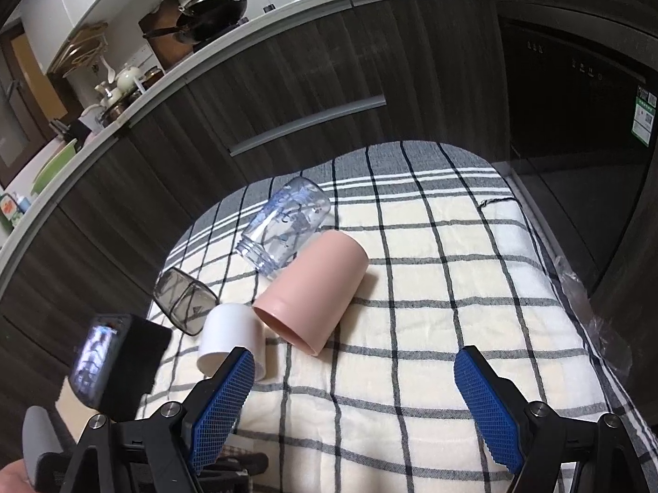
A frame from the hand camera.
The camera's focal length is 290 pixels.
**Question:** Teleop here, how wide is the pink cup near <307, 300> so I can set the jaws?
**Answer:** 2.6 inches.

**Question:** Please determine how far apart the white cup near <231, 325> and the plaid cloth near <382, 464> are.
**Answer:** 7.1 inches.

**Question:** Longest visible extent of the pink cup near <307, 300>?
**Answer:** 4.8 inches.

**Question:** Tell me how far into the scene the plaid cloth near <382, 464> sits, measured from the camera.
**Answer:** 7.5 inches.

